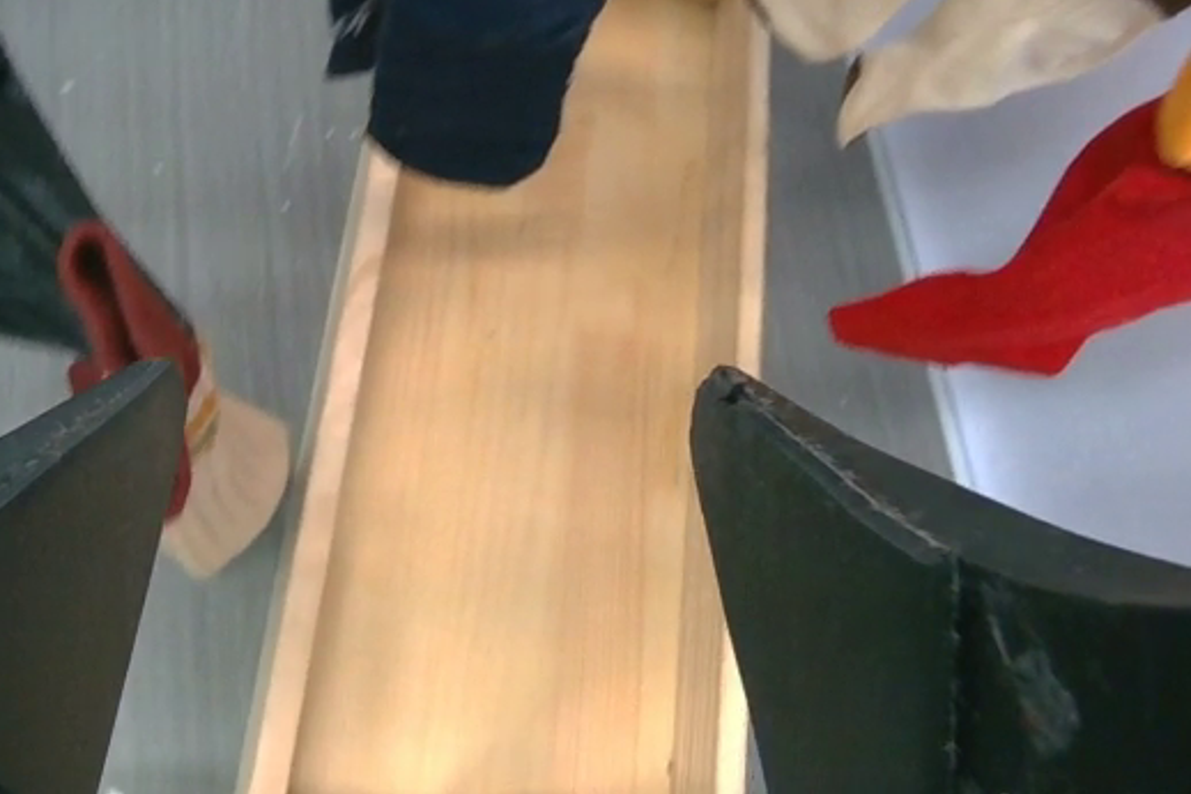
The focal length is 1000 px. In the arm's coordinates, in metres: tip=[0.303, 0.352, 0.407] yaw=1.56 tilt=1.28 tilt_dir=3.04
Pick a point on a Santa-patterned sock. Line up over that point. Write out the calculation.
Santa-patterned sock: pixel (1153, 238)
Spot straight below the gripper: (196, 589)
Gap right in the picture ≈ 0.234 m
Gap up in the picture ≈ 0.076 m
Picture right, in the arm's axes = (cos(yaw), sin(yaw)) = (cos(1.56), sin(1.56)) = (0.011, 1.000)
Picture up, in the arm's axes = (-sin(yaw), cos(yaw)) = (-1.000, 0.011)
Move = gap right × picture right + gap up × picture up = 0.234 × (0.011, 1.000) + 0.076 × (-1.000, 0.011) = (-0.073, 0.235) m
Target = tip + move = (0.303, 0.352) + (-0.073, 0.235) = (0.230, 0.587) m
Length of the move = √((-0.073)² + 0.235²) = 0.246 m
Lined up already (within 0.02 m)? 0.246 ≥ 0.02, so no
